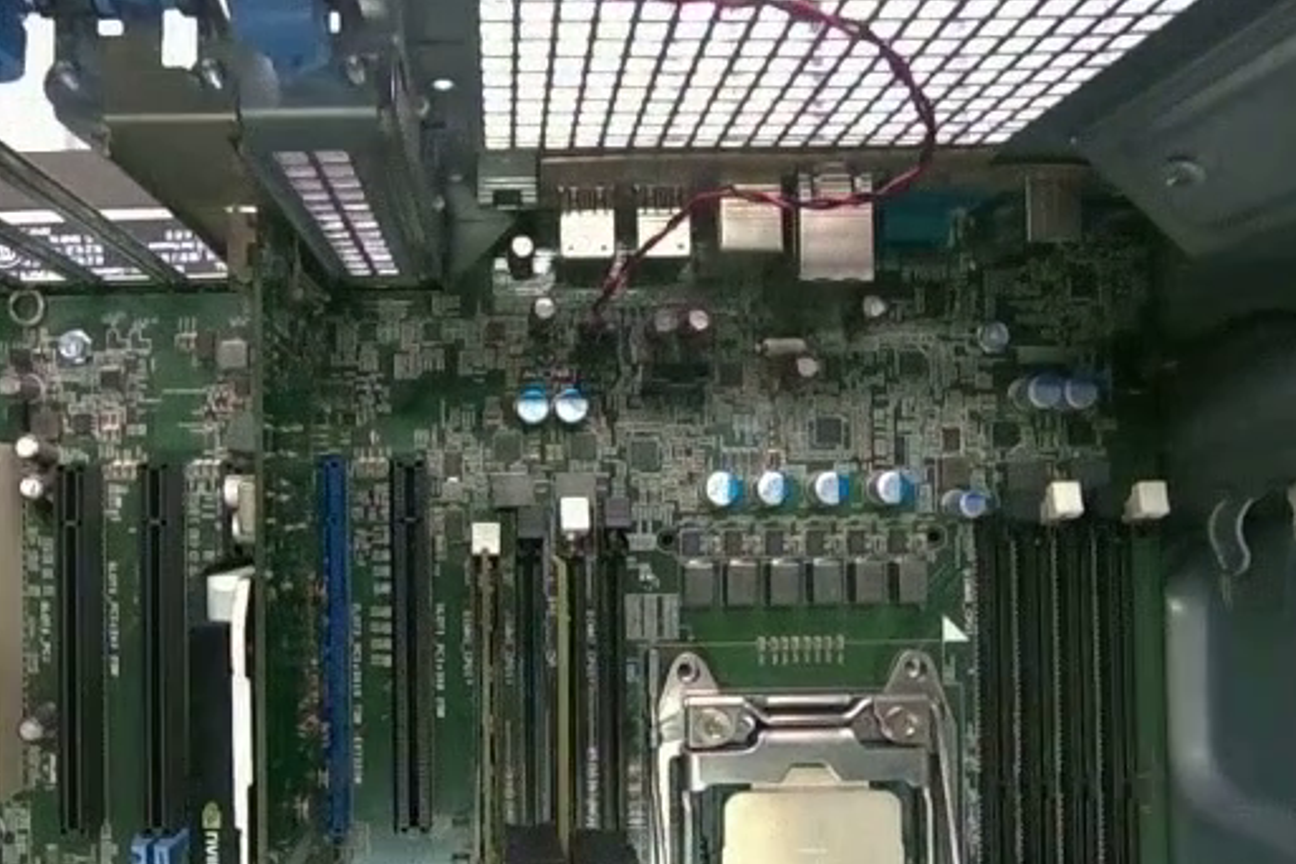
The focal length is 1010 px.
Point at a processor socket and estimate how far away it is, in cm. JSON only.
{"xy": [804, 842], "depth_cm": 23.8}
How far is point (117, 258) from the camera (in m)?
0.222
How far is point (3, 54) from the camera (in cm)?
13.3
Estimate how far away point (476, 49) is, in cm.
16.6
